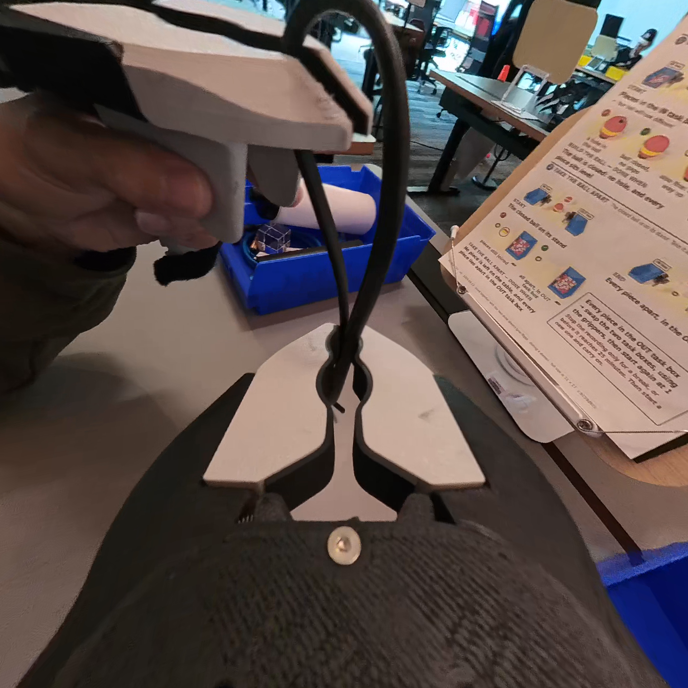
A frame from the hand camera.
Seen from the camera, the tilted board at (577, 260) lies at a depth of 300 millimeters.
Looking at the grey table at (149, 372) and the blue bin at (316, 283), what sits nearer the lens is the grey table.
Measured from the camera, the point at (168, 293) is 394 millimeters away.
